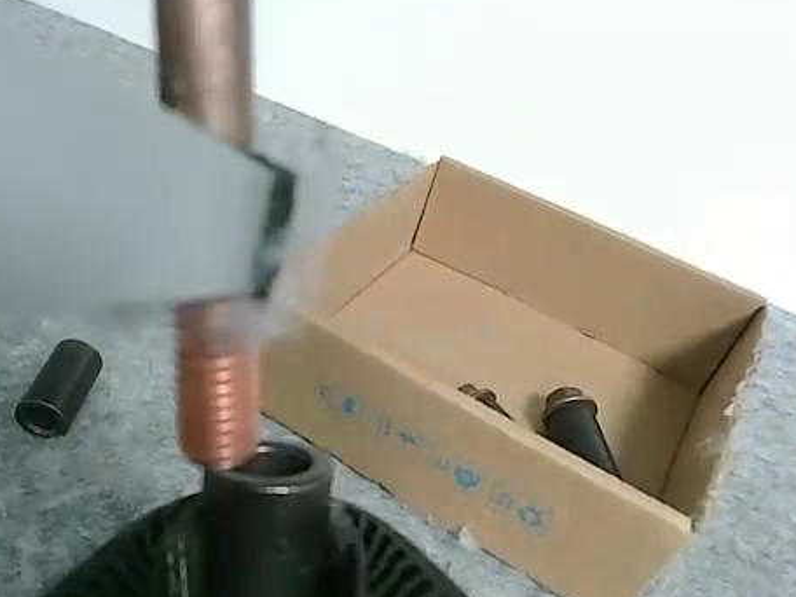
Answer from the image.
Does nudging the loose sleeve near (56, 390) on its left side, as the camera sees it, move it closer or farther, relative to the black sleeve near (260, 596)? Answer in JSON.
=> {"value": "closer"}
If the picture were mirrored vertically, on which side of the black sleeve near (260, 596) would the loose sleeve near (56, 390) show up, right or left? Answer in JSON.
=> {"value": "left"}
